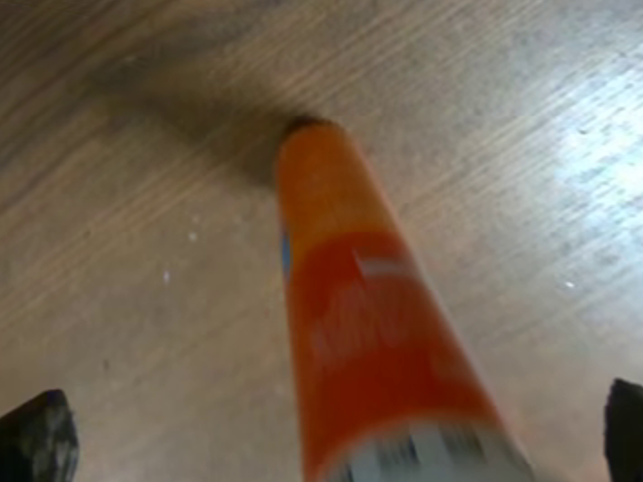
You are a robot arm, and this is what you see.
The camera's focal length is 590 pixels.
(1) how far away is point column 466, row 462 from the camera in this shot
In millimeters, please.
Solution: I'd say 67 millimeters.
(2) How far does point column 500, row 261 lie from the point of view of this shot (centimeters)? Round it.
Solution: Depth: 20 centimeters.
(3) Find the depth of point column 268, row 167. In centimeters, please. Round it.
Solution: That's 18 centimeters.
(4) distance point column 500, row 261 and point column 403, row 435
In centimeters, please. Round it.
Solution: approx 14 centimeters
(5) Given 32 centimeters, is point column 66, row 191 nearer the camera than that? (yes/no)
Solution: Yes.
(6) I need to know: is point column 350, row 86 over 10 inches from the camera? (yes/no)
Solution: No.
